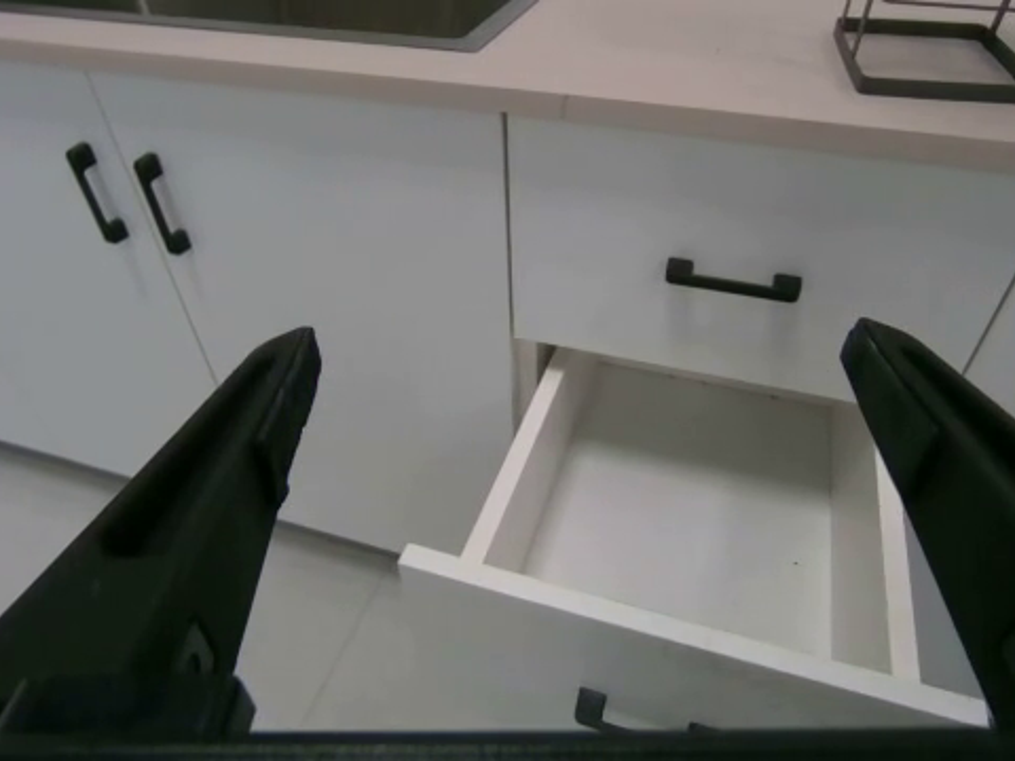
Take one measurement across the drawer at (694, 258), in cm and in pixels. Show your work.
Physical size ≈ 36.8 cm
Opposite edges: (513, 237), (1000, 296)
Size in the image = √((1000 − 513)² + (296 − 237)²) = 491 px
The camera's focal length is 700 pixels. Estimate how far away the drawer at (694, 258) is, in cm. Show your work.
Depth = focal length × physical size / size in the image = 700 × 36.8 / 491 = 52.5 cm
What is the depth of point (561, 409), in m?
0.697
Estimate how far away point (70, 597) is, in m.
0.073
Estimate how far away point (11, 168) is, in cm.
70.1
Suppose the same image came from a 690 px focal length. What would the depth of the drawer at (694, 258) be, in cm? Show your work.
Depth = focal length × physical size / size in the image = 690 × 36.8 / 491 = 51.7 cm
